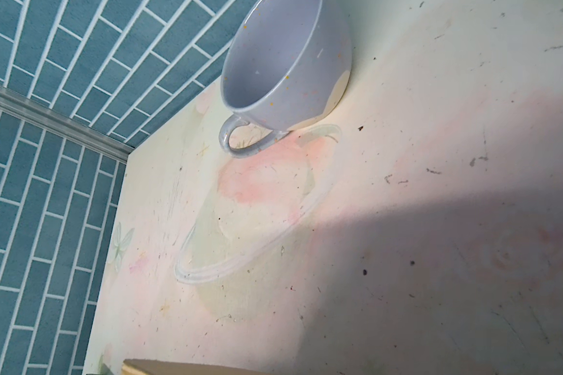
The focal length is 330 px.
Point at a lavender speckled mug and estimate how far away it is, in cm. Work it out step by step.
Position in the image: (300, 99)
Opposite edges: (220, 89), (346, 24)
Span in pixels = √((346 − 220)² + (89 − 24)²) = 142 px
Physical span ≈ 12.1 cm
Depth = focal length × physical span / span in pixels = 330 × 12.1 / 142 = 28.1 cm
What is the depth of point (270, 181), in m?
0.352
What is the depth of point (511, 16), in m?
0.212
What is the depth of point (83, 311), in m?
0.709
